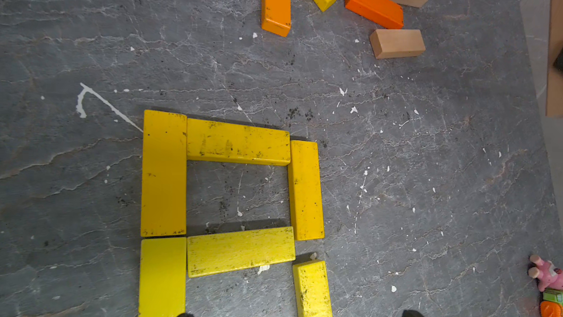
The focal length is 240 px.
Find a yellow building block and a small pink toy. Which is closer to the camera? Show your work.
Yellow building block: pixel (245, 249), depth ≈ 20.1 cm
Small pink toy: pixel (552, 276), depth ≈ 39.2 cm
Compare the depths: 20.1 < 39.2
Closer: yellow building block
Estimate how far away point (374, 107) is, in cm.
30.7
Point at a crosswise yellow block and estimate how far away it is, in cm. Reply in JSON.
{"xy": [163, 252], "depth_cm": 17.6}
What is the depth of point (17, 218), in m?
0.156
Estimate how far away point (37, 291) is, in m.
0.156
